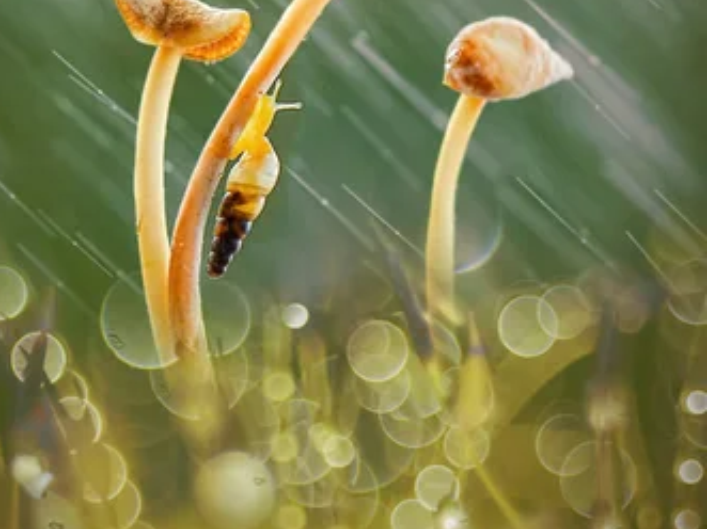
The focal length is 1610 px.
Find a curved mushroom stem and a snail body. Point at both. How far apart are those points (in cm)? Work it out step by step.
Curved mushroom stem: at (272, 69), depth: about 12.1 cm
Snail body: at (246, 184), depth: about 11.8 cm
Offset across the image: about 0.9 cm
Depth offset = 12.1 - 11.8 = 0.3 cm
Total distance = sqrt(offset across the image^2 + depth offset^2) = sqrt(0.9^2 + 0.3^2) = 0.9 cm
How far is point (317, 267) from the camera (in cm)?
12.3
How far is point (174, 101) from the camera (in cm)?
12.2
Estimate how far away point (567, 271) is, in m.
0.13
